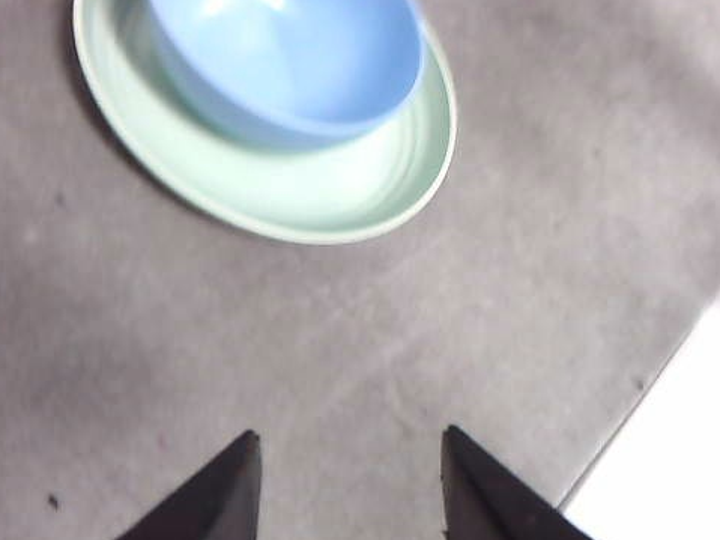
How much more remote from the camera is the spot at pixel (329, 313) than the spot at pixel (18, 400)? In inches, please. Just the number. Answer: 3.1
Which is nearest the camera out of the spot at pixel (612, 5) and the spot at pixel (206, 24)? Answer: spot at pixel (206, 24)
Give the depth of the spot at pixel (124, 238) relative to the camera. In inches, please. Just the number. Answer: 11.9
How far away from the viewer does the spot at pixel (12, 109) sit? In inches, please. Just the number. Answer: 11.9
